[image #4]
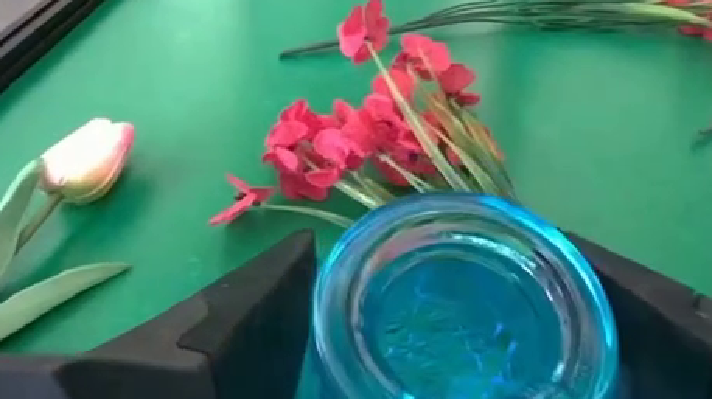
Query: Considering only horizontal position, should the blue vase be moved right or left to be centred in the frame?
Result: Left.
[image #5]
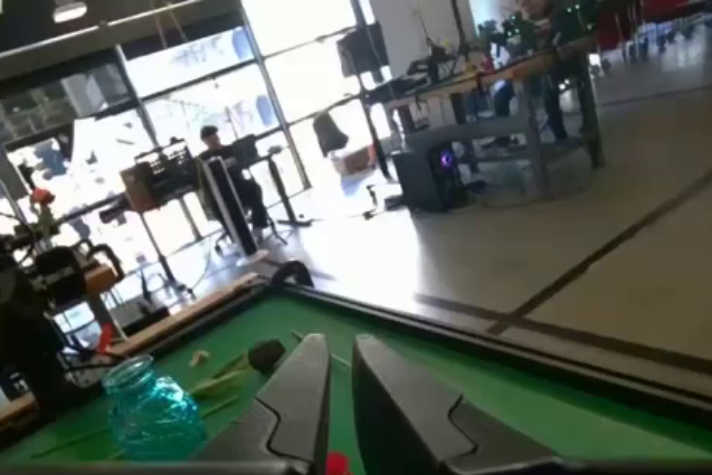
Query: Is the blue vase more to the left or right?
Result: Left.
